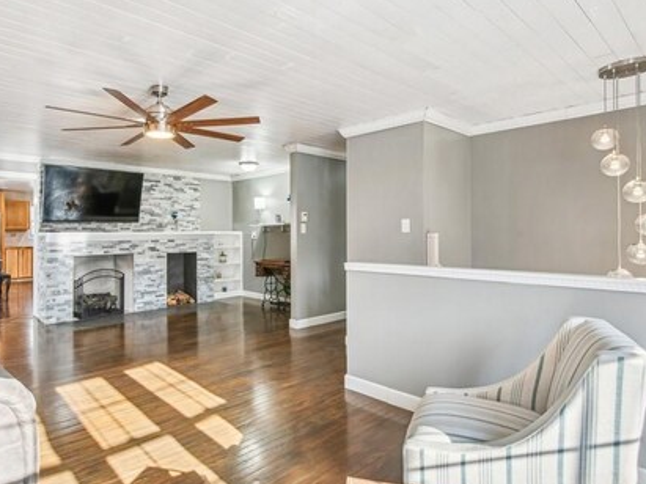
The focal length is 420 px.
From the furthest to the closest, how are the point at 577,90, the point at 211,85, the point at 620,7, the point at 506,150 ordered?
the point at 506,150 > the point at 577,90 > the point at 211,85 > the point at 620,7

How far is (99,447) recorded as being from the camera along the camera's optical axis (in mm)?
2497

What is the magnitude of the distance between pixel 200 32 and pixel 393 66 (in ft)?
4.36

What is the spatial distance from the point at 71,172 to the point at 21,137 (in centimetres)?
145

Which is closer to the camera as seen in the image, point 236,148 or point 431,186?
point 431,186

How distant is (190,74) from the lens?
9.19 feet

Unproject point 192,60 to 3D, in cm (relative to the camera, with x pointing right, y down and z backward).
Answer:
(-85, -117, -258)

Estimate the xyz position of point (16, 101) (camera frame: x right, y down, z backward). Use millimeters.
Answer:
(-2559, -1177, -3129)

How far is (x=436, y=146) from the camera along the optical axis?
13.6 ft

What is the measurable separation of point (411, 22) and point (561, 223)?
2763 mm

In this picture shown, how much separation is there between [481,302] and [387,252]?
136 centimetres

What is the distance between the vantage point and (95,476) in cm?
218

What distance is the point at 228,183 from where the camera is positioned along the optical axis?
8297 millimetres

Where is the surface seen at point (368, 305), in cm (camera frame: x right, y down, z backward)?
(34, 52, -361)

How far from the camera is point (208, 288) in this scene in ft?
24.8

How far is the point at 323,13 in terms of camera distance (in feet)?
7.05

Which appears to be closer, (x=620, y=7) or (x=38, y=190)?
(x=620, y=7)

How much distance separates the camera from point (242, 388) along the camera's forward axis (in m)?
3.56

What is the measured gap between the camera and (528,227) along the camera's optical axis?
175 inches

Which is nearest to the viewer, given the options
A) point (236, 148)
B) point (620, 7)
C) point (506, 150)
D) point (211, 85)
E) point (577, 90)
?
point (620, 7)

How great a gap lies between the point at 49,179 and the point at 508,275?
5838 mm

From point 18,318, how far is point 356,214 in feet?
17.6

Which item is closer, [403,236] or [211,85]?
[211,85]
